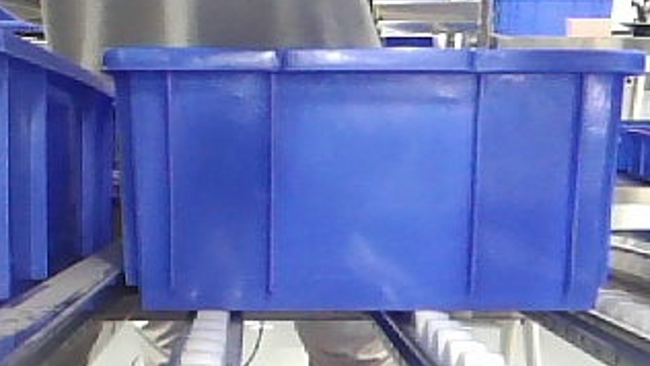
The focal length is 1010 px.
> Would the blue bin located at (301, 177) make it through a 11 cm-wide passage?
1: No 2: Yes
1
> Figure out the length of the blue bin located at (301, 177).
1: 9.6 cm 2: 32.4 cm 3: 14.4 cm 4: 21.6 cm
2
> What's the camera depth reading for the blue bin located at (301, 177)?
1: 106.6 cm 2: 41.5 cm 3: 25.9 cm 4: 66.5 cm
4
